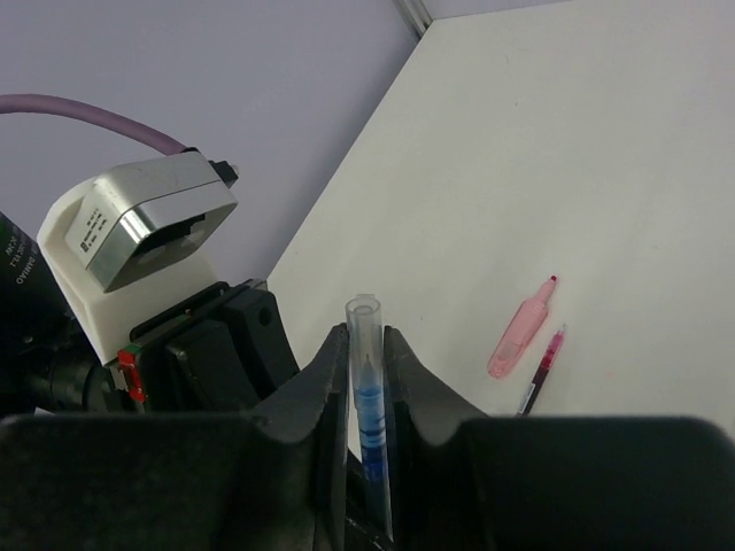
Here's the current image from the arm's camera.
> Reading the photo right to left like a line of Arabic text, do you come to the pink cap near column 523, row 330 before or after the photo's centre?
Options: after | before
before
> With the gripper at the image centre, which of its sides is more likely to bump the pink cap near column 523, row 330, left or right?
Options: left | right
right
